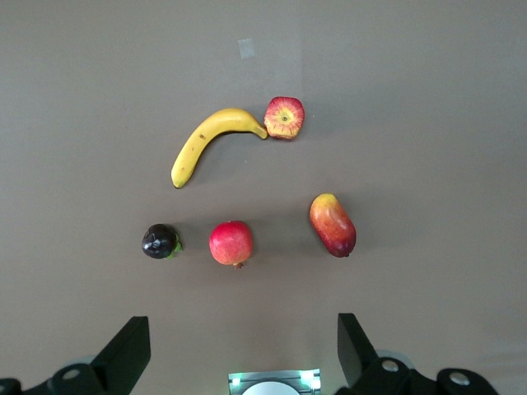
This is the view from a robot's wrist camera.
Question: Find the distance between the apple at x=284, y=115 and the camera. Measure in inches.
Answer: approx. 19.7 in

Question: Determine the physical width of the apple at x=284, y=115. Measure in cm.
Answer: approx. 6.1 cm

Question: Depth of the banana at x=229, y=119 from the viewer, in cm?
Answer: approx. 52.7 cm

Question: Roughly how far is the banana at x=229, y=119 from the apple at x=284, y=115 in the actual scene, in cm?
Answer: approx. 9.3 cm

